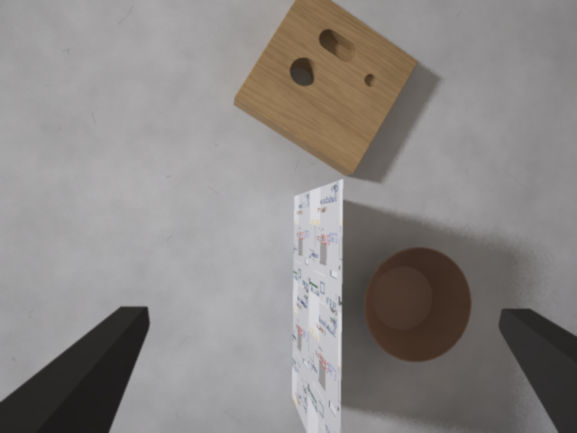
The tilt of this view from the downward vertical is 9 degrees.
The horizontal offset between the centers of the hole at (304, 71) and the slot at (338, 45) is 32 millimeters.
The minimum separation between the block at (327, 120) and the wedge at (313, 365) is 18 millimeters.
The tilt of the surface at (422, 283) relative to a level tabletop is 0 degrees.
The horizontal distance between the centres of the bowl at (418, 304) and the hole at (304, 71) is 185 millimeters.
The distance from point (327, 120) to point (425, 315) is 168 millimeters.
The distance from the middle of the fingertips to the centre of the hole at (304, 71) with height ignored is 136 millimeters.
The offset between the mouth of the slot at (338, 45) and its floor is 11 millimeters.
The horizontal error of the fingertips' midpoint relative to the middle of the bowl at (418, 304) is 117 millimeters.
